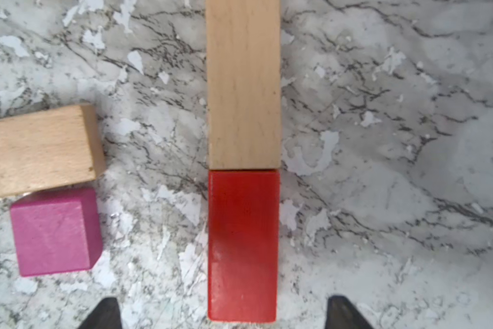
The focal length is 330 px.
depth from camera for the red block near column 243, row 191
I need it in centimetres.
About 13.4 centimetres.
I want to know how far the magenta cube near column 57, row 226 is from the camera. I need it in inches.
About 5.3 inches.
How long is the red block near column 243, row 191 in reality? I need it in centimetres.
About 6.0 centimetres.
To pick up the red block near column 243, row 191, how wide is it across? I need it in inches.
About 1.1 inches.
